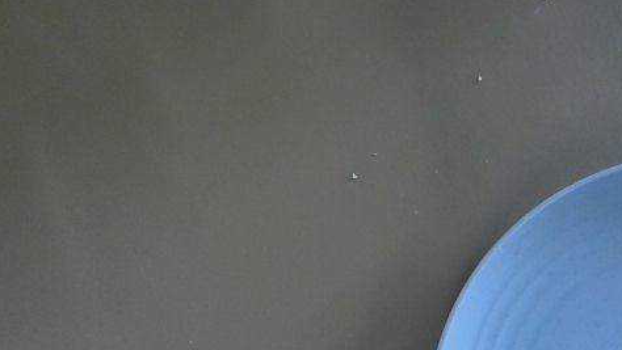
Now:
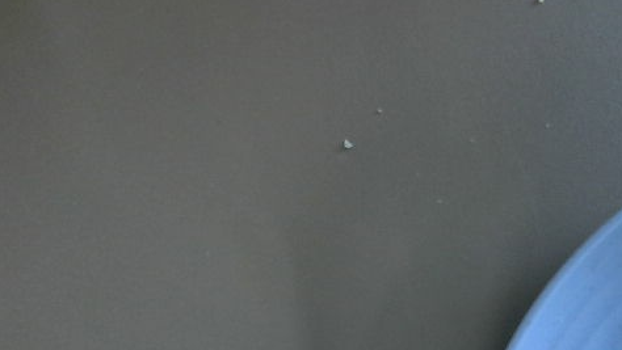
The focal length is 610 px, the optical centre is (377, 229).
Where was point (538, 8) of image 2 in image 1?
[478, 84]
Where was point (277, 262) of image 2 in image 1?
[311, 254]
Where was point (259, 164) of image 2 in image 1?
[298, 190]
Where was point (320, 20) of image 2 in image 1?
[337, 96]
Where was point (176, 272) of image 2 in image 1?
[246, 261]
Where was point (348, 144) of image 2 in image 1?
[354, 176]
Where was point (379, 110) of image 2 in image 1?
[376, 154]
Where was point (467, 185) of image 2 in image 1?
[435, 201]
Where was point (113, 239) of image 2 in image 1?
[205, 240]
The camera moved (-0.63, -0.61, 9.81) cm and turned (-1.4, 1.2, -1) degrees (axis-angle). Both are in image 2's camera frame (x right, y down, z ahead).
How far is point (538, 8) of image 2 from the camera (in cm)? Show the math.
Match in image 1: (478, 84)
Lens distortion: small
Corrected for the turn = (478, 84) rotated by (1.4, -1.2, 1) degrees = (468, 70)
Disparity in x = 468 - 538 = -70 px
Pixels from centre = 468 - 377 = 91 px
Depth = (focal length · move right - pixels from centre · move ahead) / disparity = (610 · (-0.63) - 91 · 9.81) / (-70) = (-384.3 - 892.71) / (-70) = -1277.01 / (-70) = 18.2 cm
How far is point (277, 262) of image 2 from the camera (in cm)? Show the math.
Match in image 1: (311, 254)
Lens distortion: small
Corrected for the turn = (311, 254) rotated by (1.4, -1.2, 1) degrees = (298, 238)
Disparity in y = 238 - 262 = -24 px
Pixels from centre = 238 - 229 = 9 px
Depth = (focal length · move down - pixels from centre · move ahead) / disparity = (610 · (-0.61) - 9 · 9.81) / (-24) = (-372.1 - 88.29) / (-24) = -460.39 / (-24) = 19.2 cm
